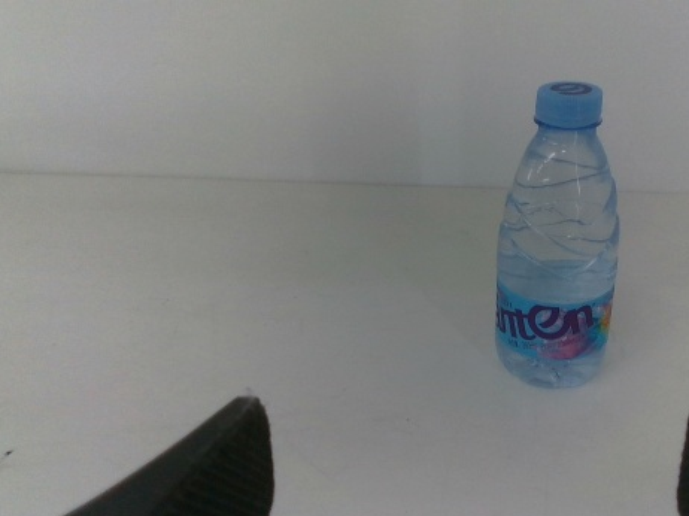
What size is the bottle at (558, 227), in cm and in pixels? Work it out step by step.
True size ≈ 16.5 cm
Opposite edges: (550, 387), (566, 83)
Apparent size = √((566 − 550)² + (387 − 83)²) = 304 px
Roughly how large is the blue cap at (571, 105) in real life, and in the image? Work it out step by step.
True size ≈ 2.9 cm
Opposite edges: (536, 105), (600, 105)
Apparent size = 600 − 536 = 64 px
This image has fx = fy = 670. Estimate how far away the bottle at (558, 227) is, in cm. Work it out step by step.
Distance = focal length × true size / apparent size = 670 × 16.5 / 304 = 36.4 cm
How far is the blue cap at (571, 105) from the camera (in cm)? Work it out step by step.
Distance = focal length × true size / apparent size = 670 × 2.9 / 64 = 30.4 cm
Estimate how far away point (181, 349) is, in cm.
41.8
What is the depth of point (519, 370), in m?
0.38
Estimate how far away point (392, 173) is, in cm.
63.5
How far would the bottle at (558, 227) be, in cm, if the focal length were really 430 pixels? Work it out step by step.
Distance = focal length × true size / apparent size = 430 × 16.5 / 304 = 23.3 cm
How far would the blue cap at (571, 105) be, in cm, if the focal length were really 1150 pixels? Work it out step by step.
Distance = focal length × true size / apparent size = 1150 × 2.9 / 64 = 52.1 cm
